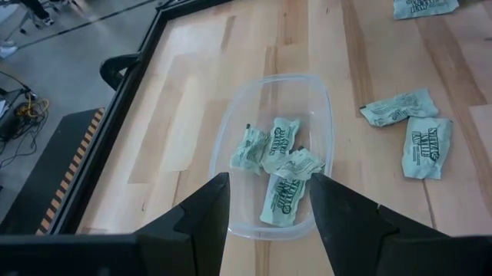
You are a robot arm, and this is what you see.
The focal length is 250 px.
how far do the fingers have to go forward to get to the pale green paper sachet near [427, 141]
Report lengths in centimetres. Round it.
Roughly 9 cm.
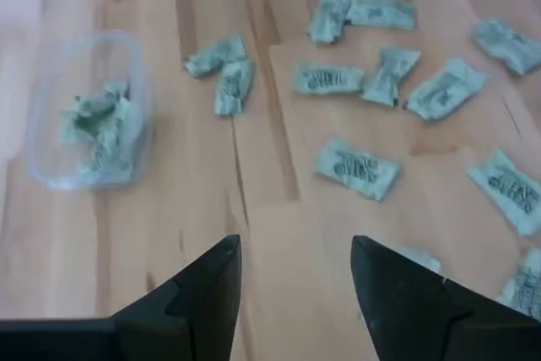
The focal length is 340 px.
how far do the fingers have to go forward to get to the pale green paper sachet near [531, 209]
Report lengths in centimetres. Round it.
Roughly 11 cm.
